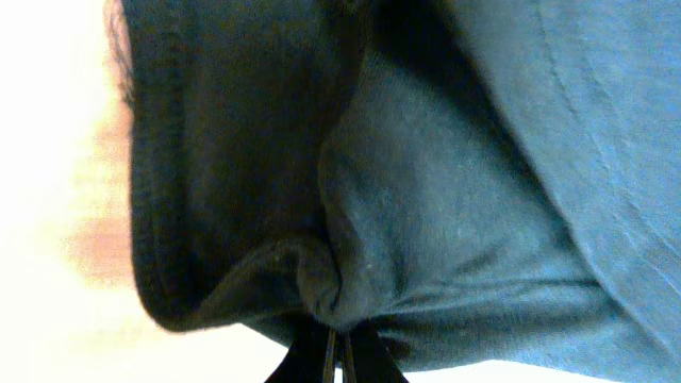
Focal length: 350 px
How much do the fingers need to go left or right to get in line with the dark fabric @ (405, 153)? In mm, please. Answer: The side offset from the fingertips to the dark fabric @ (405, 153) works out to 19 millimeters right.
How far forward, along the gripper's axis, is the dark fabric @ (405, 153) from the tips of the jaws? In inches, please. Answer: Counting only the direction the gripper points, the dark fabric @ (405, 153) is ahead of the jaw tips by 0.9 inches.
